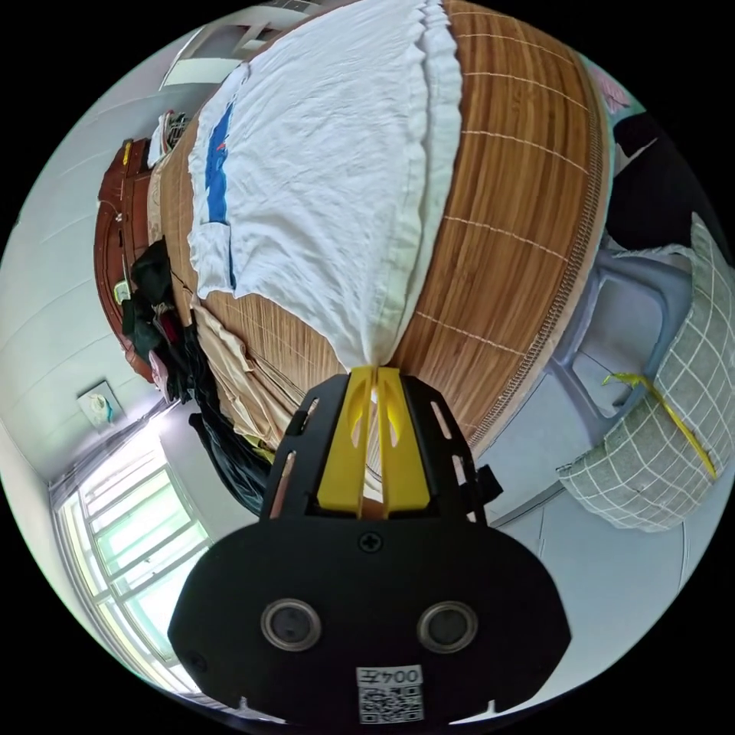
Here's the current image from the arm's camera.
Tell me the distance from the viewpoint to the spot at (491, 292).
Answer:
about 0.110 metres
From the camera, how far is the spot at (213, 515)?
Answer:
about 1.278 metres
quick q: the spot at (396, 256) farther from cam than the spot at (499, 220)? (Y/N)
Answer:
Y
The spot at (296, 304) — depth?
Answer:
about 0.269 metres
